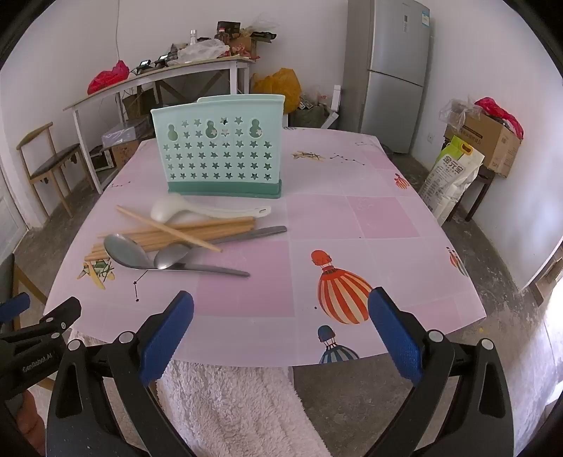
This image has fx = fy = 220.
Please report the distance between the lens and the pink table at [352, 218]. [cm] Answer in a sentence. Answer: Looking through the camera, the pink table at [352, 218] is about 29.7cm away.
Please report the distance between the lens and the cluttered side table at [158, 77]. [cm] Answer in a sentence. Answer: Looking through the camera, the cluttered side table at [158, 77] is about 74.7cm away.
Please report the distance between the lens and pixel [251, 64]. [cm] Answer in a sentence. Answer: Looking through the camera, pixel [251, 64] is about 163.9cm away.
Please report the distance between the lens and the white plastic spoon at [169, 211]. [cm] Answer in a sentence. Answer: Looking through the camera, the white plastic spoon at [169, 211] is about 26.8cm away.
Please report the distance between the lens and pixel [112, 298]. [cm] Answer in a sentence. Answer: Looking through the camera, pixel [112, 298] is about 18.1cm away.
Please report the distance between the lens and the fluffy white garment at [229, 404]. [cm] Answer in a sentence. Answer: Looking through the camera, the fluffy white garment at [229, 404] is about 14.2cm away.
